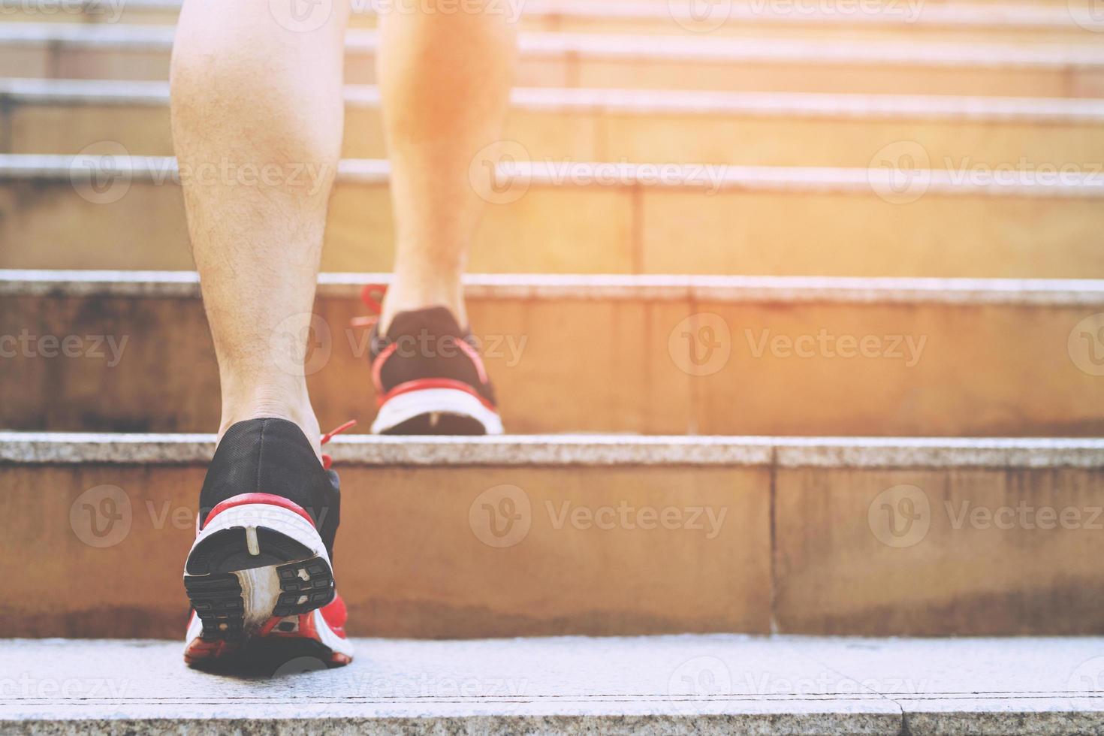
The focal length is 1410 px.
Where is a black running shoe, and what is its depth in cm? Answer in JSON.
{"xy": [266, 550], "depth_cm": 80.0}
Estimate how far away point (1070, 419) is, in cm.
128.6
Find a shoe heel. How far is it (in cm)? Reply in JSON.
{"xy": [255, 568], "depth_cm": 80.4}
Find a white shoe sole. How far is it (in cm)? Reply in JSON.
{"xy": [435, 406], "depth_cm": 109.1}
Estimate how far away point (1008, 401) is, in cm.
129.5
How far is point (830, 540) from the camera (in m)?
1.071
